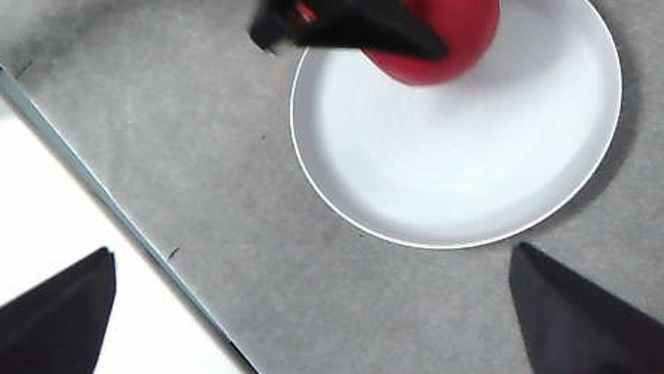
Which side edge of the frame is the plate near 491,155 farthest from: right or left?
=> left
If the robot turns its camera a little to the right, does the tomato near 446,9 move toward the middle of the view?
=> yes
